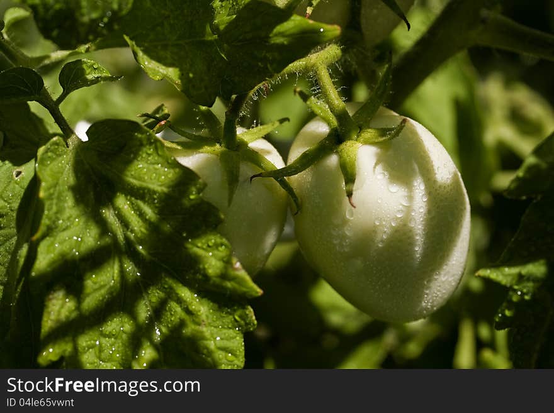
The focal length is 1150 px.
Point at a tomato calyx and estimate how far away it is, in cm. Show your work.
Pixel: (221, 142)
Endpoints: (142, 113), (297, 197)
Span in pixels = √((297 - 142)² + (197 - 113)²) = 176 px
Real span ≈ 4.9 cm
Distance from the camera = focal length · real span / span in pixels = 1150 · 4.9 / 176 = 32.0 cm
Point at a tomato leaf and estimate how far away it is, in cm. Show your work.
Pixel: (133, 259)
Endpoints: (79, 143), (186, 365)
Span in pixels = √((186 - 79)² + (365 - 143)²) = 246 px
Real span ≈ 6.5 cm
Distance from the camera = focal length · real span / span in pixels = 1150 · 6.5 / 246 = 30.4 cm
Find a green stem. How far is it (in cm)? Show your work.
Pixel: (335, 104)
Endpoints: (317, 65), (352, 138)
Span in pixels = √((352 - 317)² + (138 - 65)²) = 81 px
Real span ≈ 2.2 cm
Distance from the camera = focal length · real span / span in pixels = 1150 · 2.2 / 81 = 31.2 cm
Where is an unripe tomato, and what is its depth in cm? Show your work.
Pixel: (384, 221)
Endpoints: (349, 106), (426, 315)
Span in pixels = √((426 - 349)² + (315 - 106)²) = 223 px
Real span ≈ 6.3 cm
Distance from the camera = focal length · real span / span in pixels = 1150 · 6.3 / 223 = 32.5 cm
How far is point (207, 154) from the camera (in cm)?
31.7
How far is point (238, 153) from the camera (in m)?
0.315
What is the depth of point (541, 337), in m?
0.325
